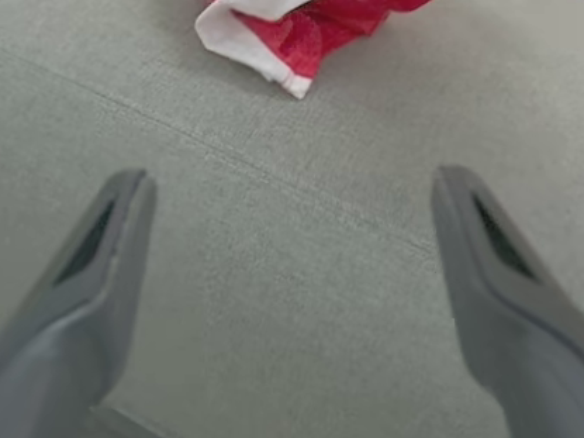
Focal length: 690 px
> Using depth, how far is pixel (372, 89) from the seat at (287, 190)? Tell me briefly.
I'd say 3.6 inches.
> Give the depth of pixel (550, 189) relative to the camera. Tell me briefly.
Maybe 15.3 inches.
> For the log: distance between pixel (166, 131) and pixel (550, 189)? Tell me briefly.
About 8.7 inches.
> At what distance from the camera does the seat at (287, 190) appear? Tell me briefly.
The seat at (287, 190) sits about 14.9 inches away.
> What distance is pixel (203, 427) from the camera at? Tell me briefly.
Its depth is about 18.1 inches.
> Could you figure out which of pixel (166, 131) and pixel (111, 237) is farther away? Tell me briefly.
Pixel (166, 131) is further away.
